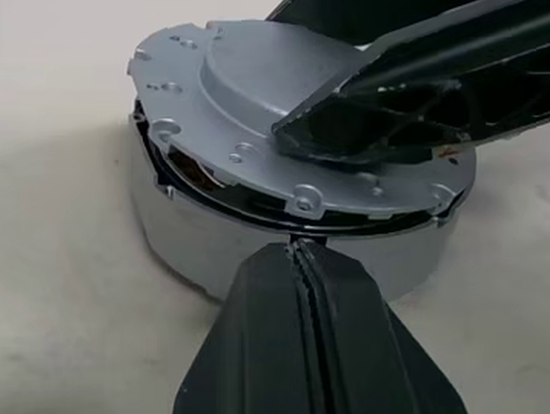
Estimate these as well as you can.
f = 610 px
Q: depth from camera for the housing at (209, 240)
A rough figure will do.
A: 130 millimeters.
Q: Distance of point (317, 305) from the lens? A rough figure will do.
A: 72 millimeters.
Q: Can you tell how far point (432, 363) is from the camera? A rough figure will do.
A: 68 millimeters.
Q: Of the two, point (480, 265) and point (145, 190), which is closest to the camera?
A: Point (145, 190).
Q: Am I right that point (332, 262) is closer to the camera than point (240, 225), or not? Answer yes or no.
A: Yes.
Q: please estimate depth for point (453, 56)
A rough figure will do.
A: 108 millimeters.
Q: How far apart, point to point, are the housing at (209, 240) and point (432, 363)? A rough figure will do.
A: 71 millimeters.
